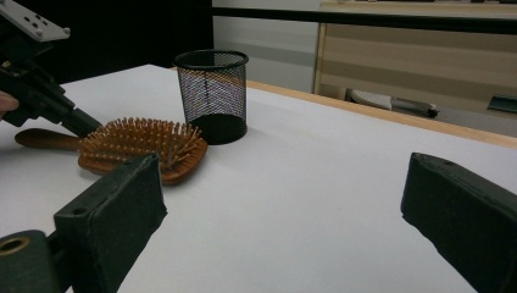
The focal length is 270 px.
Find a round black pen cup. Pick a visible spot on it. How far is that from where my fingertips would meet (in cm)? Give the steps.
Where the fingertips would meet: pixel (278, 161), depth ≈ 11.2 cm
Round black pen cup: pixel (212, 95), depth ≈ 30.5 cm
Forward = object depth - fingertip depth = 30.5 - 11.2 = 19.3 cm
Right of the fingertips ≈ -6.0 cm
Down from the fingertips ≈ -6.4 cm
Straight-line distance = √(forward² + right² + down²) = √(19.3² + (-6.0)² + (-6.4)²) = 21.2 cm
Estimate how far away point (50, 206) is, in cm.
23.6
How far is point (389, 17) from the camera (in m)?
0.947
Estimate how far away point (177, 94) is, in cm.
49.2
